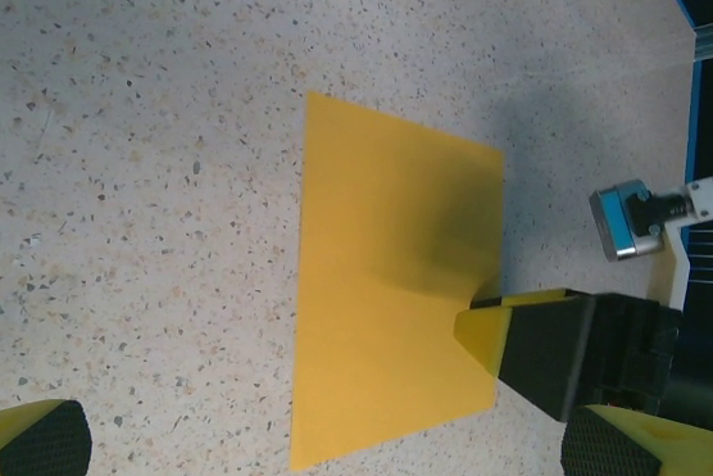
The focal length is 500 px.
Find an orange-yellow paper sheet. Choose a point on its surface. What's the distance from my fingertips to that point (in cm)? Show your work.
Where the fingertips would meet: at (324, 426), depth ~ 9.3 cm
Orange-yellow paper sheet: at (402, 205), depth ~ 29.7 cm
Forward = object depth - fingertip depth = 29.7 - 9.3 = 20.4 cm
Right of the fingertips ~ 4.9 cm
Down from the fingertips ~ -5.6 cm
Distance = sqrt(forward**2 + right**2 + down**2) = sqrt(20.4**2 + 4.9**2 + (-5.6)**2) = 21.7 cm
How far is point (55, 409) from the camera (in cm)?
8.4
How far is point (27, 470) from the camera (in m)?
0.076
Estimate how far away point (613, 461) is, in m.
0.078
